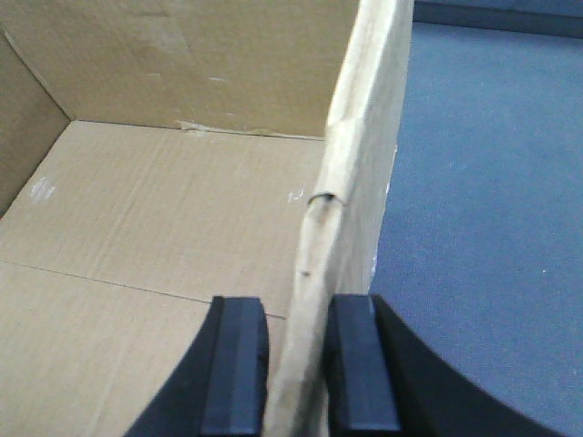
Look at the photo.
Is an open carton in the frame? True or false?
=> True.
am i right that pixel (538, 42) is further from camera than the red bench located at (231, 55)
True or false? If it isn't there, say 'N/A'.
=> N/A
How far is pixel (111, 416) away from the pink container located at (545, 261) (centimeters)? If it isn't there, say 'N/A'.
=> N/A
